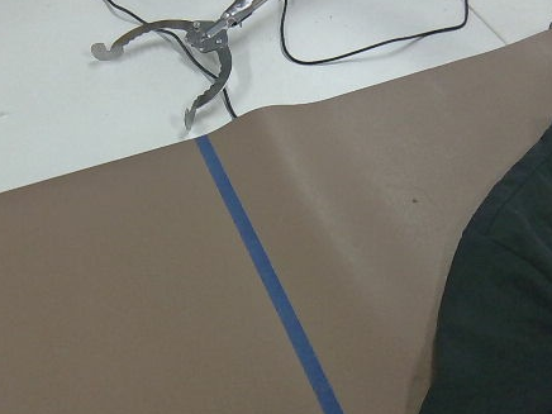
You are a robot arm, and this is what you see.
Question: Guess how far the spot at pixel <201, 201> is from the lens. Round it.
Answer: About 41 centimetres.

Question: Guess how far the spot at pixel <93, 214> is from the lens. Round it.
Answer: About 40 centimetres.

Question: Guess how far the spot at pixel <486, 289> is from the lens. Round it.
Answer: About 37 centimetres.

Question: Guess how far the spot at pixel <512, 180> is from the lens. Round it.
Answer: About 43 centimetres.

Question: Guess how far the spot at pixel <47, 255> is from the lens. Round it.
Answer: About 38 centimetres.

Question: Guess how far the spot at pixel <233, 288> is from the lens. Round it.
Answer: About 37 centimetres.

